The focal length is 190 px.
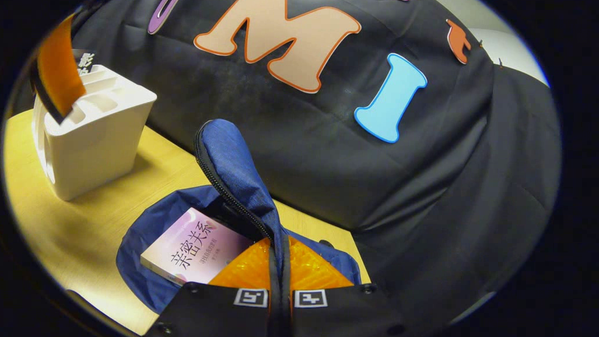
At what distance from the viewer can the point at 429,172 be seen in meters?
0.560

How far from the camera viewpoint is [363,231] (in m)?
0.668

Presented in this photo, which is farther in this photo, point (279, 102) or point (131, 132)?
point (279, 102)

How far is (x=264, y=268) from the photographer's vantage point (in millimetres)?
92

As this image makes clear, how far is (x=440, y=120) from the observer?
1.599 ft

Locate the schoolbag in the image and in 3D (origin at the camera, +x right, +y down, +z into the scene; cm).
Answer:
(237, 178), at (-4.3, 0.8, 12.3)

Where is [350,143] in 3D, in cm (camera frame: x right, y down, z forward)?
(14.9, -8.1, 51.8)

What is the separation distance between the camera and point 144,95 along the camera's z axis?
0.808 ft

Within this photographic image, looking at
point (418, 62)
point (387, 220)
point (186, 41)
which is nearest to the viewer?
point (186, 41)

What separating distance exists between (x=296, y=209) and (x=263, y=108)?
1.239 ft

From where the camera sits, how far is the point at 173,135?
497 mm

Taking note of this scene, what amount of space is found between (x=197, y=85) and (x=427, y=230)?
102.7cm

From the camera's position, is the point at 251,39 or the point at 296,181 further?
the point at 296,181

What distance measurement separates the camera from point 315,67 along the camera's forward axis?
0.418 m

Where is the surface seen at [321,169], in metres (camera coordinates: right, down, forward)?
(0.066, 0.003, 0.553)

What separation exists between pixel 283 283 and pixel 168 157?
0.516 metres

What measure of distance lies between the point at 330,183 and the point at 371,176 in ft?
0.445

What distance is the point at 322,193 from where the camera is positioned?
1.935 feet
